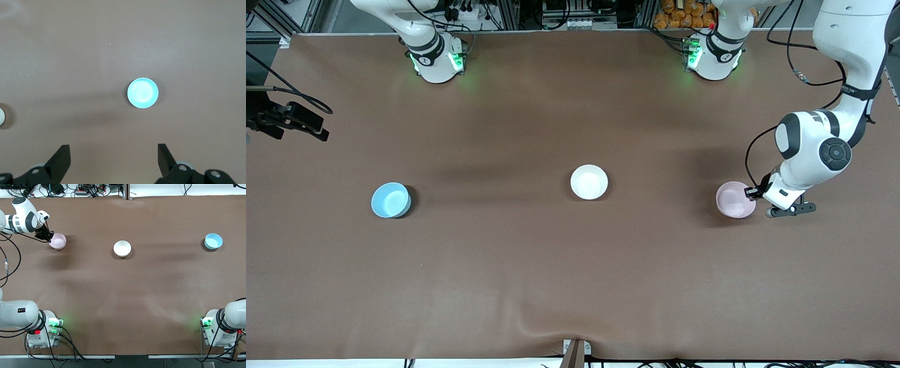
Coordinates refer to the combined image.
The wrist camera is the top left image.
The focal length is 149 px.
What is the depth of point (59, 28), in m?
0.59
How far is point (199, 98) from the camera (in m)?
0.61
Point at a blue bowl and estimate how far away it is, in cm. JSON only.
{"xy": [142, 93], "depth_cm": 60.7}
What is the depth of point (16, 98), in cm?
63.5
